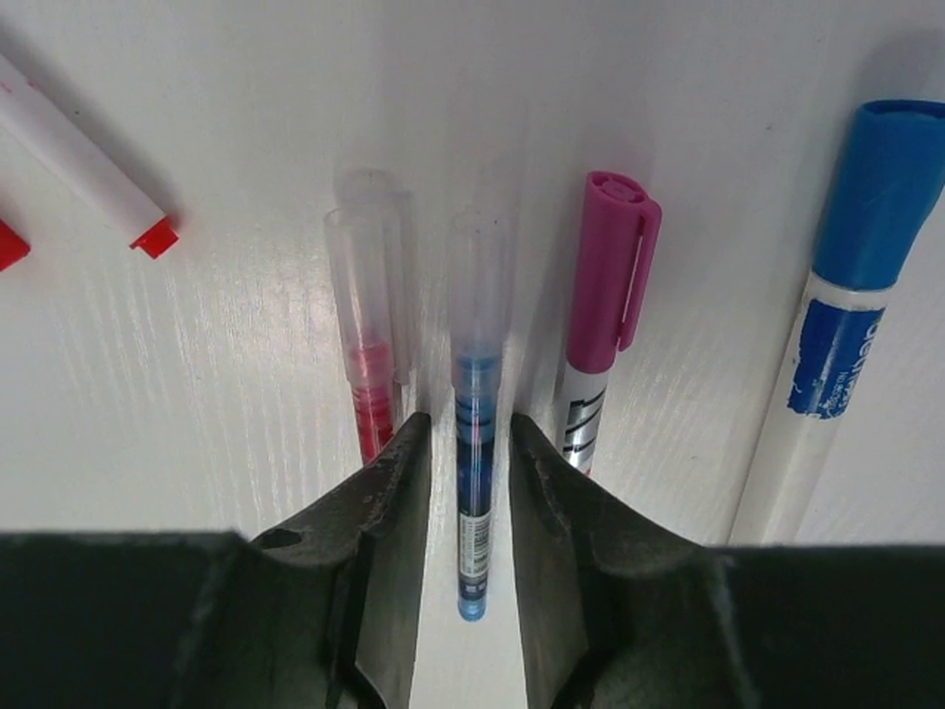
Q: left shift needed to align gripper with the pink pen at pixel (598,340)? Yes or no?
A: no
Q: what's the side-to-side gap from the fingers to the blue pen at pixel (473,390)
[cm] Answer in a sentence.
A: I'd say 0.1 cm right.
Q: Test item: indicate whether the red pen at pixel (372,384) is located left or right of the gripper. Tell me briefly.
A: The red pen at pixel (372,384)? left.
